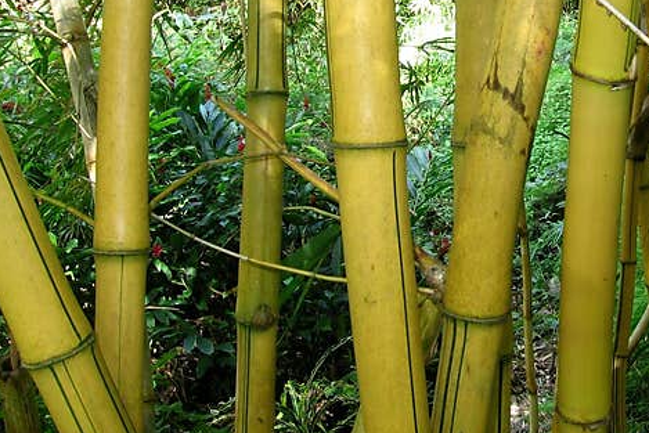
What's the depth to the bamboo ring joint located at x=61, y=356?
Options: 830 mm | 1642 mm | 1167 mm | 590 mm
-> 1642 mm
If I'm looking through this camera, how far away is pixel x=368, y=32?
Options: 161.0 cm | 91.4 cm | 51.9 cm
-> 161.0 cm
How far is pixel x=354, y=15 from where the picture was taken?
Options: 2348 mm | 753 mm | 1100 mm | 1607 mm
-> 1607 mm
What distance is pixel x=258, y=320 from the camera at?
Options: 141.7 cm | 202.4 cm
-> 202.4 cm
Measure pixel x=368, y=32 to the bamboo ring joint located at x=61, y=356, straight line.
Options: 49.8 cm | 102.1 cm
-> 49.8 cm
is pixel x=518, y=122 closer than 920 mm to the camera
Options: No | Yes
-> No
